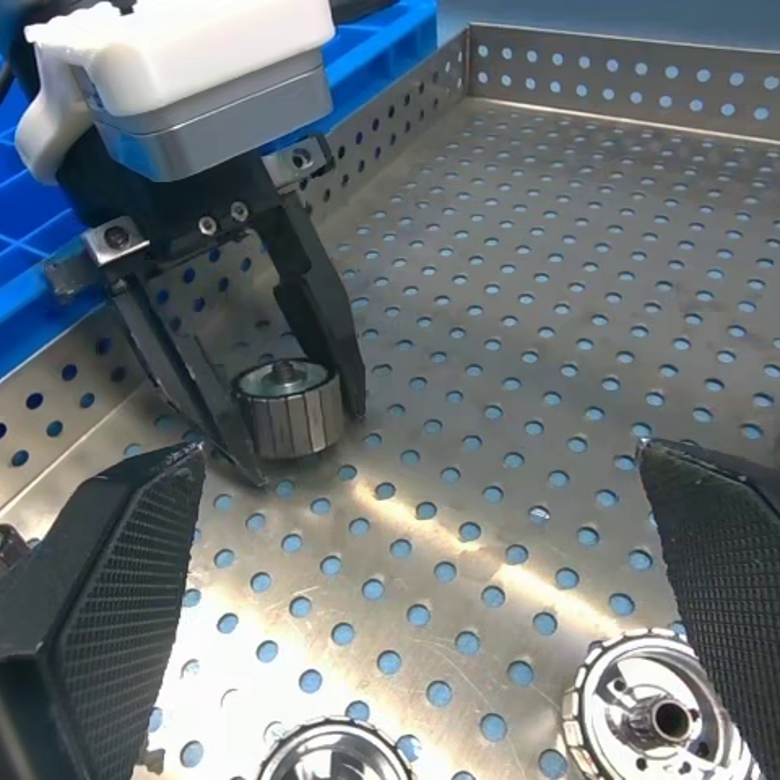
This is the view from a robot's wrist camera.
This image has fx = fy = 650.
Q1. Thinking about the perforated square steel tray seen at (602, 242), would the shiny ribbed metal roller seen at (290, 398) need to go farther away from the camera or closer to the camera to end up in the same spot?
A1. Farther.

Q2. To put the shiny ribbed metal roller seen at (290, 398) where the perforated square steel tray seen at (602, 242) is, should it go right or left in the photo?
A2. Right.

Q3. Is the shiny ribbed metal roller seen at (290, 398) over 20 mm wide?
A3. Yes.

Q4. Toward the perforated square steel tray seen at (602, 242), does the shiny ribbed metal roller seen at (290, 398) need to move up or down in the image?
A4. Up.

